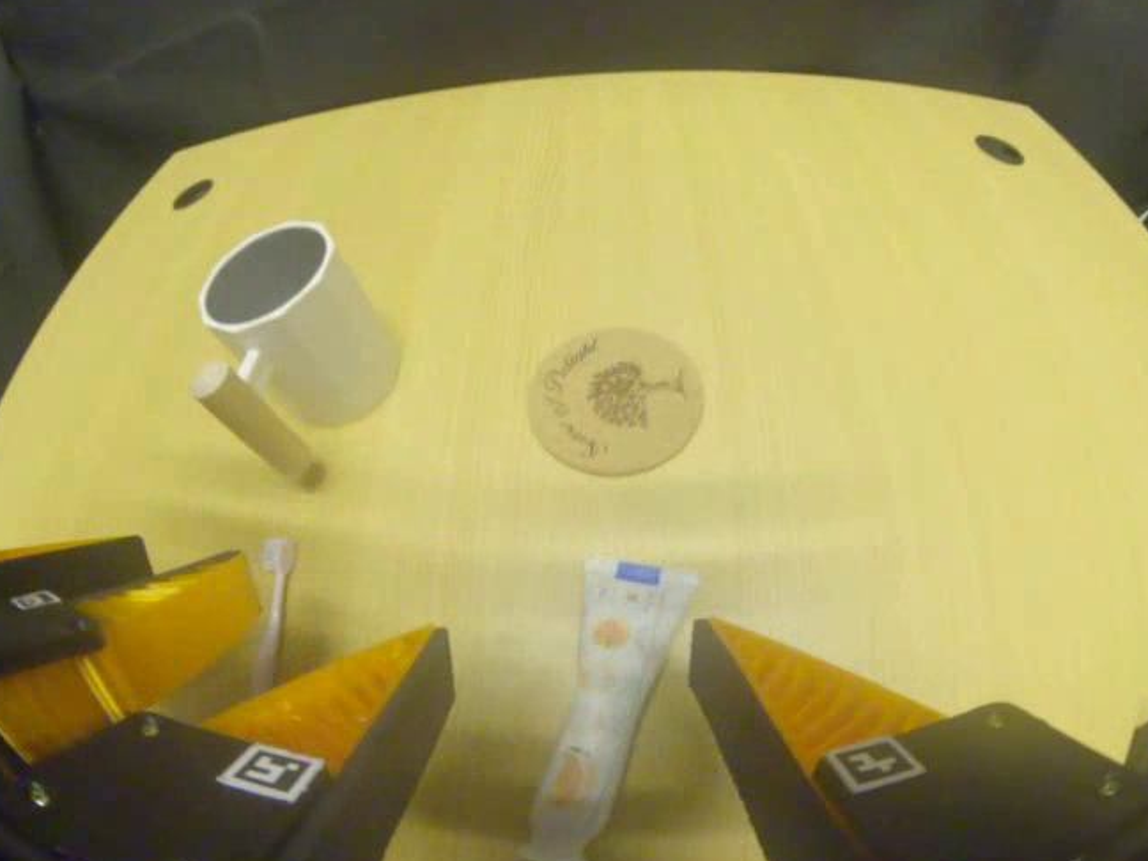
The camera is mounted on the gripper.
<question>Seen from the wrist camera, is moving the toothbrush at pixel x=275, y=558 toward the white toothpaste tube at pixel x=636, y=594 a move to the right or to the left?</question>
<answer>Right.</answer>
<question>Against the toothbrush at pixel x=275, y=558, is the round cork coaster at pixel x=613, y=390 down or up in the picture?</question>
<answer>Up.</answer>
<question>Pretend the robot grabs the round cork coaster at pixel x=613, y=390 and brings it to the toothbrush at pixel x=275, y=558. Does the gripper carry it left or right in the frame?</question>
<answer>Left.</answer>
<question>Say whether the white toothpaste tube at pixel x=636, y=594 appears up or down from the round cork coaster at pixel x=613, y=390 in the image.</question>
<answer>Down.</answer>
